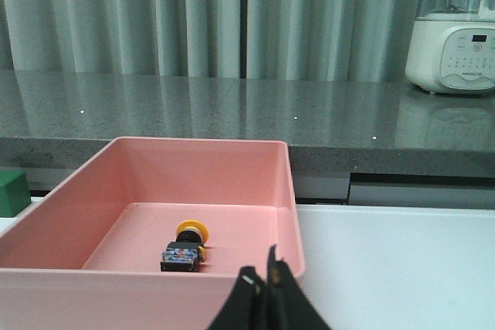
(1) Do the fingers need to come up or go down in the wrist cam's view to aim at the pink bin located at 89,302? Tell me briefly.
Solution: Should be down.
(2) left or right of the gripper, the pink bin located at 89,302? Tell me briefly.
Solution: I'd say left.
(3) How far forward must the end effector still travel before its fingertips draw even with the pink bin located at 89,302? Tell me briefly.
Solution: Close to 143 mm.
